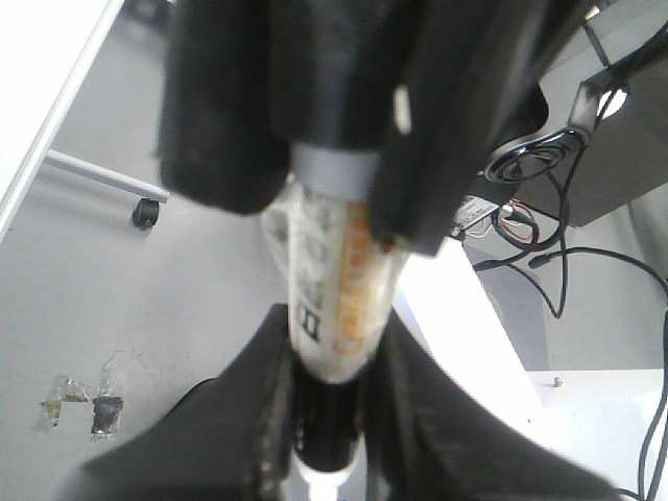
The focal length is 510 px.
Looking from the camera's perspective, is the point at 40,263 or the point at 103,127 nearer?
the point at 40,263

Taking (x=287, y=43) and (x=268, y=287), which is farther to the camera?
(x=268, y=287)

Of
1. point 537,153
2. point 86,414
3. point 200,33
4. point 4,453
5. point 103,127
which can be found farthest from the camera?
point 103,127

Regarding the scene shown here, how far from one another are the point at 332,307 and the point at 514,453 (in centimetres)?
3.8

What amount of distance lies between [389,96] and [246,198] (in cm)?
2.6

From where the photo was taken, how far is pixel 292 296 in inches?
3.84

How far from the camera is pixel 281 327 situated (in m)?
0.107

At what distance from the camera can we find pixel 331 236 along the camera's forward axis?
8.0cm

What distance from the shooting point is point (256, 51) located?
6.5 cm

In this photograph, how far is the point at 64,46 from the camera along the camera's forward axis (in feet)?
1.444

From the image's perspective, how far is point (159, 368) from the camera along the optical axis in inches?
41.13

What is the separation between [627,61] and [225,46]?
14.73 inches

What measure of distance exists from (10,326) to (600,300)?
182.1 cm

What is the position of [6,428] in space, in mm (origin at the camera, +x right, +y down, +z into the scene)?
(-557, 341, 873)

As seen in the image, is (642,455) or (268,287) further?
(268,287)

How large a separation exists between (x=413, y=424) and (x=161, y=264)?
1.147m

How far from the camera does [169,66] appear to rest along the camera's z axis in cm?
6.5

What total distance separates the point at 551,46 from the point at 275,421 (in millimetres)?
63

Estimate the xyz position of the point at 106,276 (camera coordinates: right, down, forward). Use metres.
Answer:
(-0.475, 0.102, 1.074)

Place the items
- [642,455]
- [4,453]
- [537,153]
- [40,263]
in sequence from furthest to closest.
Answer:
[40,263]
[4,453]
[642,455]
[537,153]

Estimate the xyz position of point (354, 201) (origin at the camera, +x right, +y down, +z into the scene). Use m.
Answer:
(0.003, -0.004, 0.075)

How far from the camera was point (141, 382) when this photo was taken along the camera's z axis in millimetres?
1015

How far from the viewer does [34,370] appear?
0.932 m
